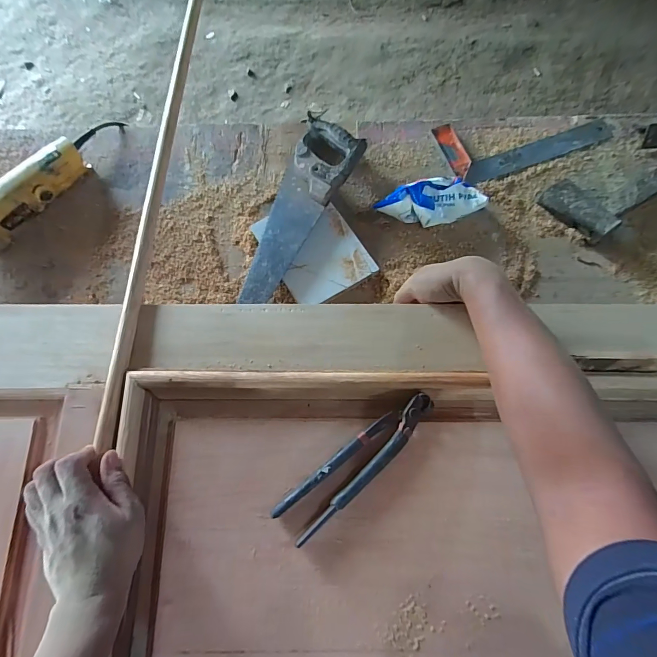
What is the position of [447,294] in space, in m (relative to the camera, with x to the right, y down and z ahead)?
(0.147, -0.042, 0.465)

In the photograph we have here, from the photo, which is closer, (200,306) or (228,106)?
(200,306)

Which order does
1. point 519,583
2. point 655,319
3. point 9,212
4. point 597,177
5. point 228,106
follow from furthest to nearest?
point 228,106, point 597,177, point 9,212, point 655,319, point 519,583

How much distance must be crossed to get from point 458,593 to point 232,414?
321 millimetres

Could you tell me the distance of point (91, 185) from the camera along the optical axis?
0.633 metres

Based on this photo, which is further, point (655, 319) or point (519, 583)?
point (655, 319)

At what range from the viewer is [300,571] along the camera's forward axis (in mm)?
412

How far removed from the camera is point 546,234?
0.620 m

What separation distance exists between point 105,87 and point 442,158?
6.485 feet

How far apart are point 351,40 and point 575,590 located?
2279 millimetres

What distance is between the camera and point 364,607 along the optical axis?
40.3 centimetres

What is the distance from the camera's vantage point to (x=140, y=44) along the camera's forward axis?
194.0 centimetres

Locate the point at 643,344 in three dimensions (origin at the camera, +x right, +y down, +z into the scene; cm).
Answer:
(41.0, 2.0, 48.9)

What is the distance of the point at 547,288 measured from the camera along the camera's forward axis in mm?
596

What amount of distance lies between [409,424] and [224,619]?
28.7 cm

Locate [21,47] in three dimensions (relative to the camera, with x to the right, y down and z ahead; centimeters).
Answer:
(-161.0, -147.2, 197.2)

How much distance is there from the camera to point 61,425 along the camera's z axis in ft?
1.492

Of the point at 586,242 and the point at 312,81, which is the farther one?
the point at 312,81

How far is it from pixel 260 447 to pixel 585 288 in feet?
1.786

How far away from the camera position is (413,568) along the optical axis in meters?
0.412

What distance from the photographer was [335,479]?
43.2 cm

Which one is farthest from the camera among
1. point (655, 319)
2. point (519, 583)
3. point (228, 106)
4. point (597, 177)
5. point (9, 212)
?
point (228, 106)

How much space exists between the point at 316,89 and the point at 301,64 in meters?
0.155
